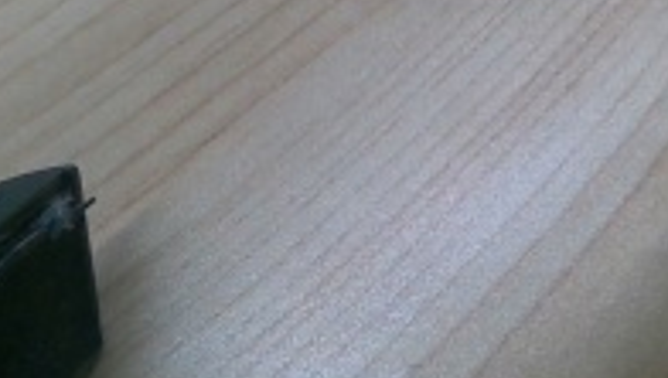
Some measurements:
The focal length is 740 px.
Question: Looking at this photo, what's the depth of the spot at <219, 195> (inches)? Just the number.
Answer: 4.3

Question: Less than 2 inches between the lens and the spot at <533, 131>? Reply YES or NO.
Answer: NO

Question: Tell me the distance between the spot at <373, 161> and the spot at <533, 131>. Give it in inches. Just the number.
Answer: 1.0

